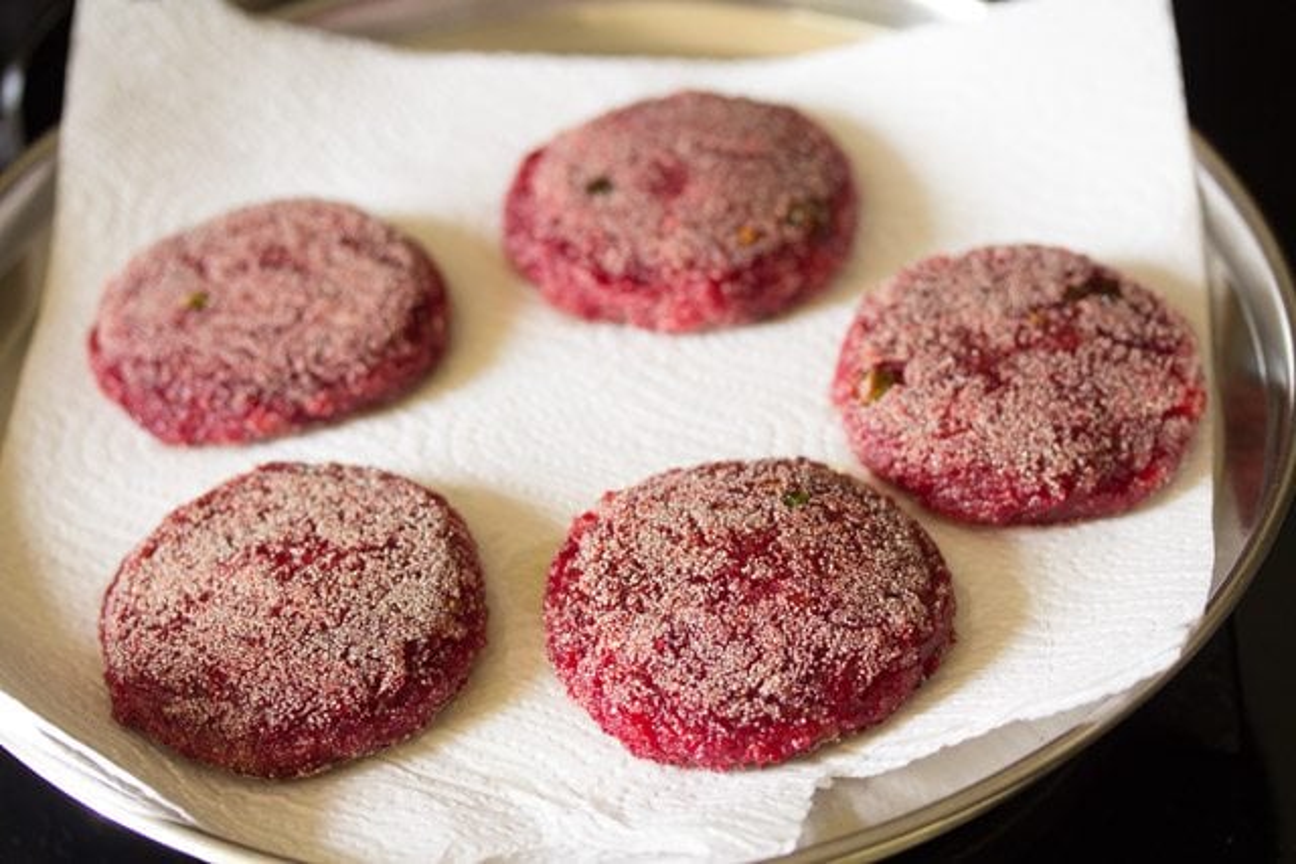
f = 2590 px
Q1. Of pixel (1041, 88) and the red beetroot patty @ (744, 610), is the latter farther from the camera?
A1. No

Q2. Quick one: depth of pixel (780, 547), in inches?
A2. 17.3 in

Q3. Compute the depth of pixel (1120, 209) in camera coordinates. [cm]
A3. 52.1 cm

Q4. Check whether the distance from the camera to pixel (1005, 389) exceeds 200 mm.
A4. Yes

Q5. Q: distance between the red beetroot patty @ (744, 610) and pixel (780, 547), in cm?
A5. 1.5 cm

